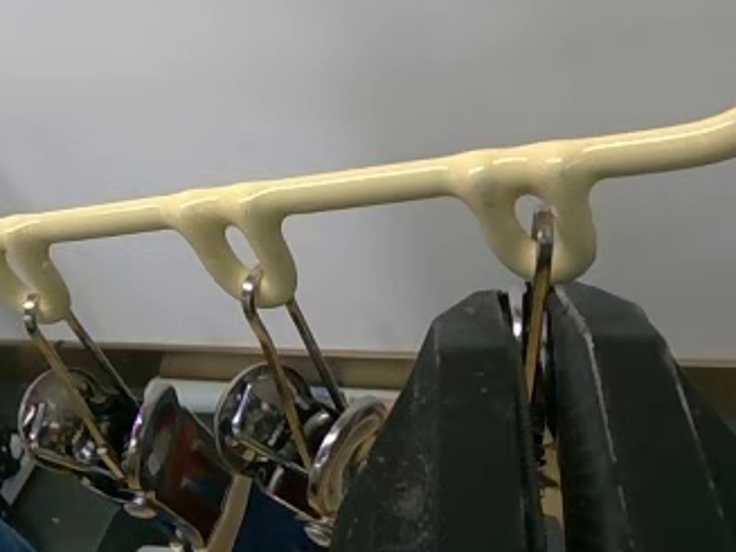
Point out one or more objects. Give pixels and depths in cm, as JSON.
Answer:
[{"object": "end clip", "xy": [534, 273], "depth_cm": 10.2}]

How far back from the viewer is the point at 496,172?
0.340 ft

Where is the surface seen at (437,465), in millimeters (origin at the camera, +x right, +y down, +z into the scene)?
(6, 15, 69)

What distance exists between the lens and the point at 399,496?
69mm

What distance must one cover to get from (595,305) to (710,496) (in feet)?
0.090

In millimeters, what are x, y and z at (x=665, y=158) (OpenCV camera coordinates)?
(34, -13, 97)

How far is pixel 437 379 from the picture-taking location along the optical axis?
78 millimetres

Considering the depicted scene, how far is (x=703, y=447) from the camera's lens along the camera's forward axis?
0.069 meters

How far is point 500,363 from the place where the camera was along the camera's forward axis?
0.261 ft

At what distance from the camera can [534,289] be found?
0.100 meters

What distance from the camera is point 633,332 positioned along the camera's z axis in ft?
0.269

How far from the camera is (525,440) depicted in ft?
0.234

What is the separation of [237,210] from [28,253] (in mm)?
33
